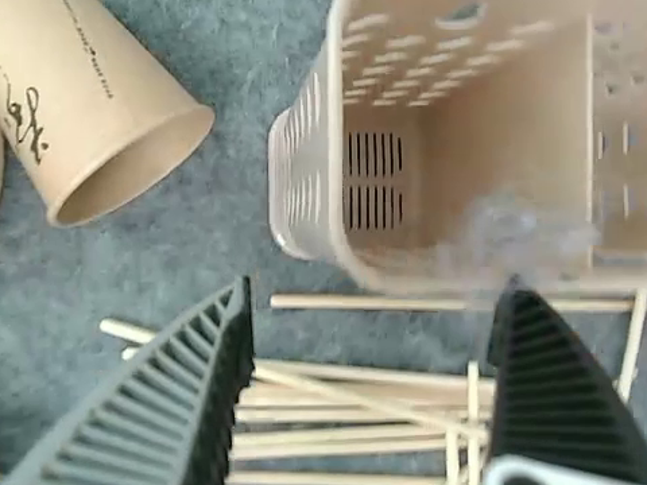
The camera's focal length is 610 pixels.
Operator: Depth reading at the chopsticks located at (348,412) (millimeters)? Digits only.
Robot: 284
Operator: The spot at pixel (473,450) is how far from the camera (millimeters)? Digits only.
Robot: 293
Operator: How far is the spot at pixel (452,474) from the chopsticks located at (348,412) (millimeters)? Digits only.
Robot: 60
